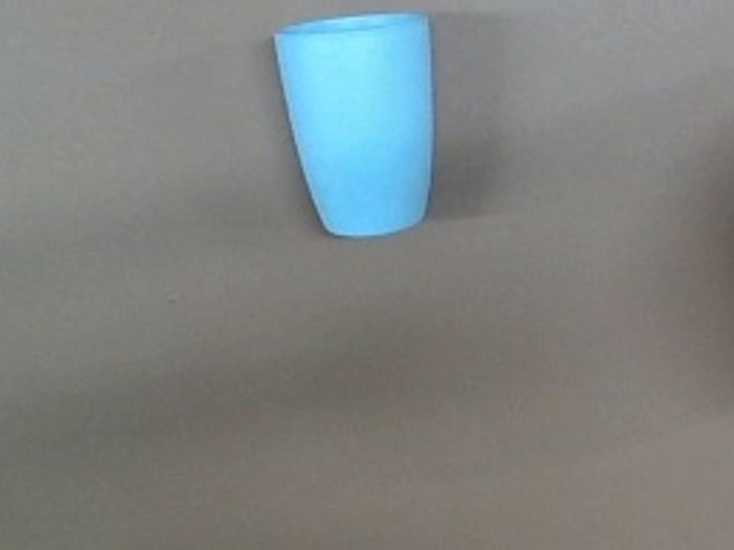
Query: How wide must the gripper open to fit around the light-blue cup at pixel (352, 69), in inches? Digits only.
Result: 2.7
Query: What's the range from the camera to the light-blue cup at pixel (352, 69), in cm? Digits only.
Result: 51.3
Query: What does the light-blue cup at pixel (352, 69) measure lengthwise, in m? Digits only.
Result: 0.110
